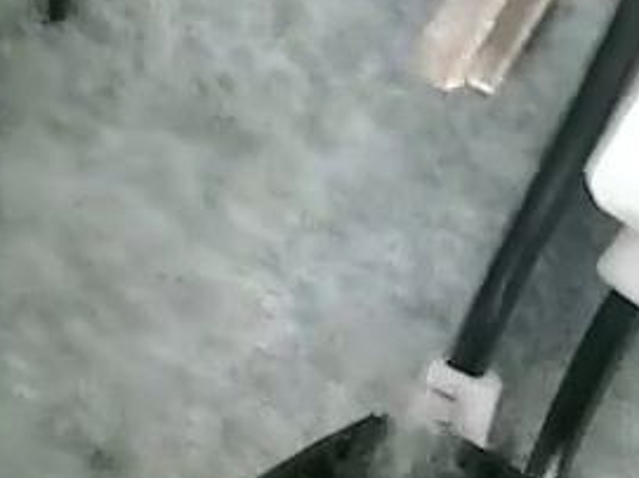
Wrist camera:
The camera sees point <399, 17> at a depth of 14 centimetres.
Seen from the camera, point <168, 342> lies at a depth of 16 centimetres.
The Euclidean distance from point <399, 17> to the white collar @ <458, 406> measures 5 centimetres.
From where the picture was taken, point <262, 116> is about 15 centimetres away.
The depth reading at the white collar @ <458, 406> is 15 centimetres.
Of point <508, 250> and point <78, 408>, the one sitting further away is point <78, 408>.
